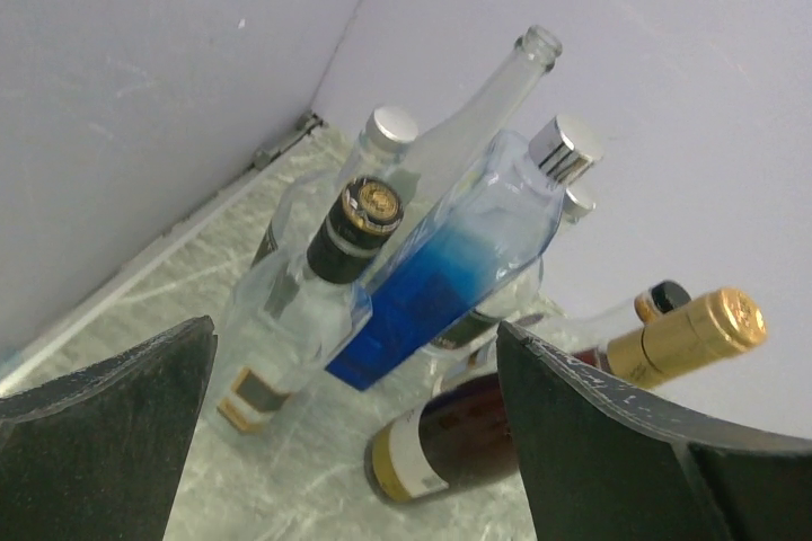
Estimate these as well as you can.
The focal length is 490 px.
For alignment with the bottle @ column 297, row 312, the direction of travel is left.
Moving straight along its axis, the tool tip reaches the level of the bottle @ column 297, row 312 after 6.2 centimetres.
